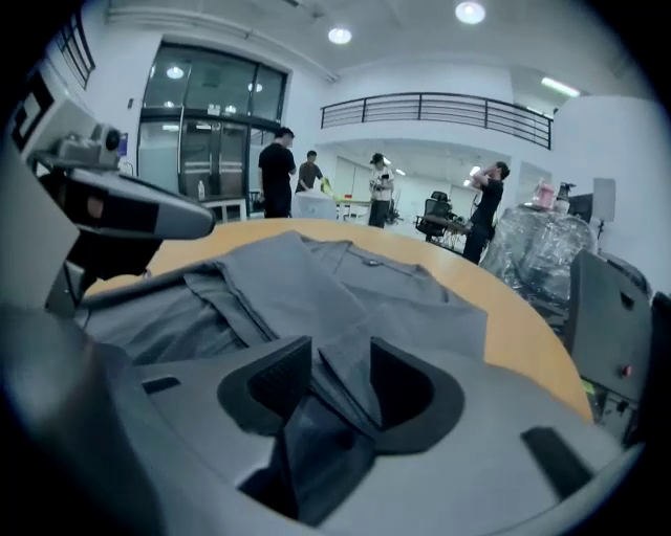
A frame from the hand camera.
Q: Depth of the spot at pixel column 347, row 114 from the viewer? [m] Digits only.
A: 3.602
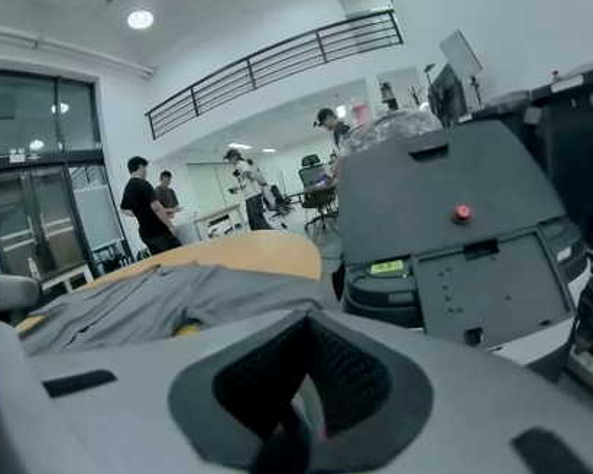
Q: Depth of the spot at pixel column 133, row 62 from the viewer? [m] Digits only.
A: 3.594
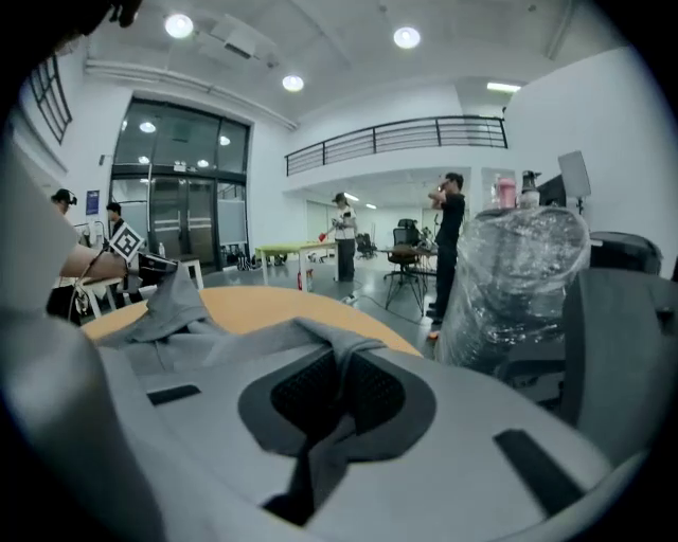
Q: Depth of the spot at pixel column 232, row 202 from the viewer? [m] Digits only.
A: 3.874
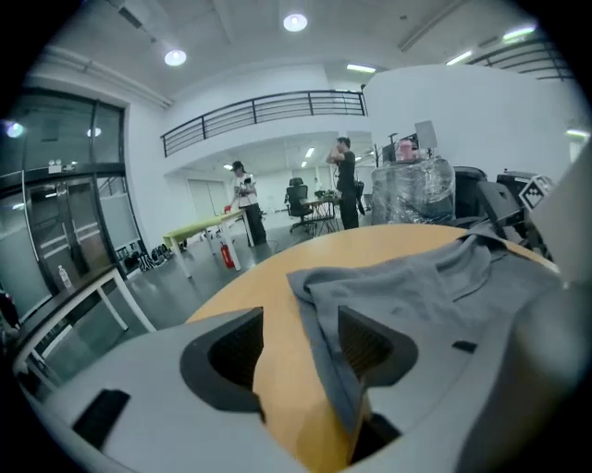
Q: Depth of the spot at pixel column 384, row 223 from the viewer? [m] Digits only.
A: 1.154
